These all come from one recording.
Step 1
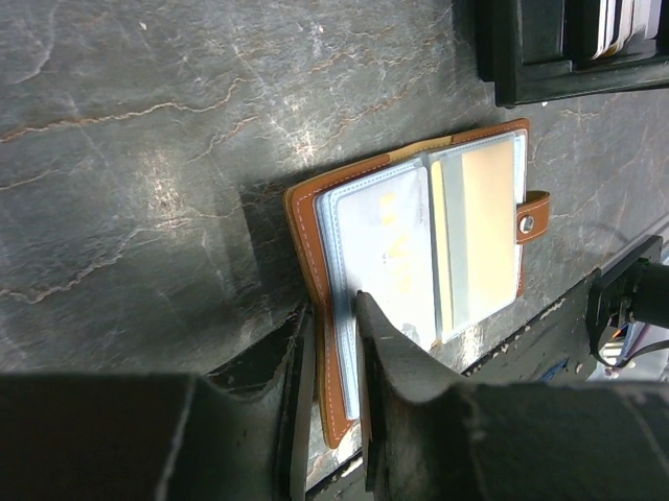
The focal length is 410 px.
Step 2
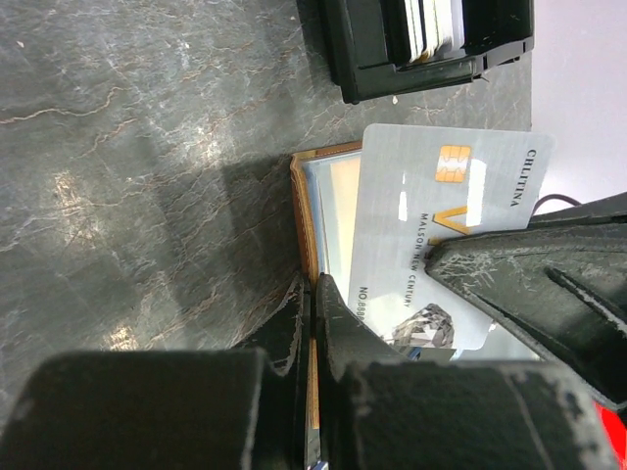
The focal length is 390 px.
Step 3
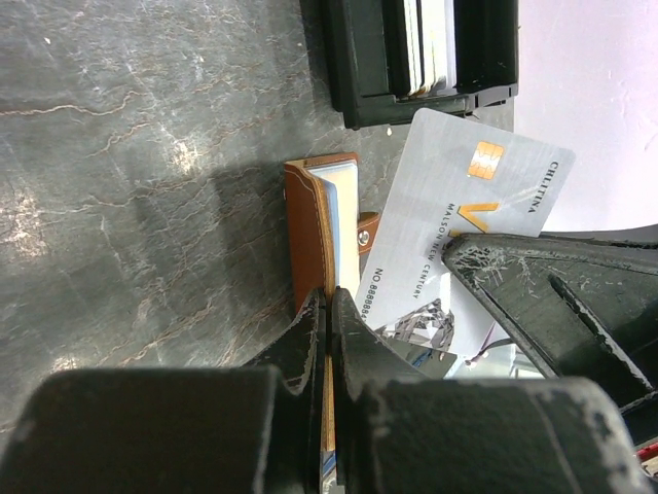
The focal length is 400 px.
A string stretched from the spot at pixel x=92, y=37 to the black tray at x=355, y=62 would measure 12 centimetres.
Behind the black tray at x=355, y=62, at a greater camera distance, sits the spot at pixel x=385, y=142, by 10 centimetres.
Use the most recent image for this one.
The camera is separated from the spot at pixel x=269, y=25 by 20 centimetres.
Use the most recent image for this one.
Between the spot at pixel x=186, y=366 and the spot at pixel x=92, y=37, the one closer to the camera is the spot at pixel x=92, y=37.
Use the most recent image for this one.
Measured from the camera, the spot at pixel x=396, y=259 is 14 centimetres away.
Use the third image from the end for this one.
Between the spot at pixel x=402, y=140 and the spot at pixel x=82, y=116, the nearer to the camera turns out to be the spot at pixel x=82, y=116.
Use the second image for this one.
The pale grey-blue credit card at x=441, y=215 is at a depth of 12 centimetres.
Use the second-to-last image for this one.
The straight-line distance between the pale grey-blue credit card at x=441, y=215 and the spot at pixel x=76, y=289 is 13 centimetres.
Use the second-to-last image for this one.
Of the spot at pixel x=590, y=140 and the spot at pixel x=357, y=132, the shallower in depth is the spot at pixel x=357, y=132.
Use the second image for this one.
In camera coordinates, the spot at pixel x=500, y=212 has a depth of 12 centimetres.
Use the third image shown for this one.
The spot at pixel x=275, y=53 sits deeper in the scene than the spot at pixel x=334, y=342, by 11 centimetres.
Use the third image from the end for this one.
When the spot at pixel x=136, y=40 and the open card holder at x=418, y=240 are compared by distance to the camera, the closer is the spot at pixel x=136, y=40.
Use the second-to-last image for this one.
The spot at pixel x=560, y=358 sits 13 centimetres from the camera.
